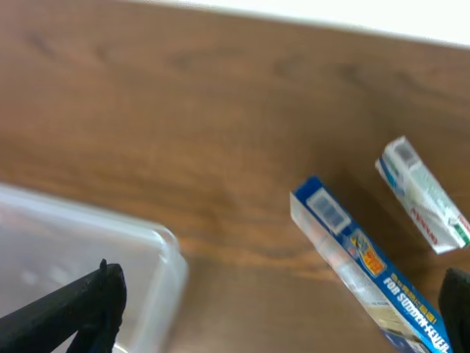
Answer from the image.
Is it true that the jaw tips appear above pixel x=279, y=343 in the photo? yes
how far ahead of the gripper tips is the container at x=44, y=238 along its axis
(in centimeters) 19.7
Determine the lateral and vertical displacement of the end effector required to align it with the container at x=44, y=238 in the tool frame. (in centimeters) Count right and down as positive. [-24.9, 12.5]
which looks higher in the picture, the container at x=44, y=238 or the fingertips the container at x=44, y=238
